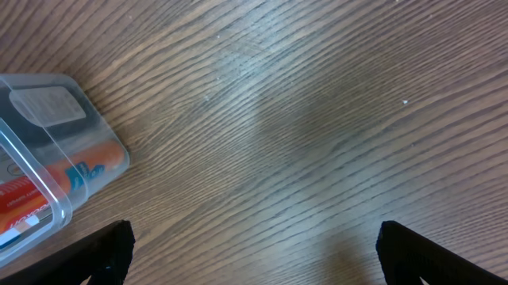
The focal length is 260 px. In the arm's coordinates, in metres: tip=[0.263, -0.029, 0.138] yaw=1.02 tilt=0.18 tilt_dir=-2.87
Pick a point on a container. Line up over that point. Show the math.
Container: pixel (64, 155)
Where the gripper would land: (273, 130)
Error right in the image ~ -0.154 m
Error up in the image ~ -0.008 m
Image right, in the arm's axes = (cos(yaw), sin(yaw)) = (cos(1.02), sin(1.02)) = (0.523, 0.852)
Image up, in the arm's axes = (-sin(yaw), cos(yaw)) = (-0.852, 0.523)
Move = error right * image right + error up * image up = -0.154 * (0.523, 0.852) + (-0.008) * (-0.852, 0.523) = (-0.074, -0.135) m
Target = tip + move = (0.263, -0.029) + (-0.074, -0.135) = (0.189, -0.164) m
Distance to move = sqrt((-0.074)**2 + (-0.135)**2) = 0.154 m
Lined up before moving (within 0.02 m)? 0.154 >= 0.02, so no
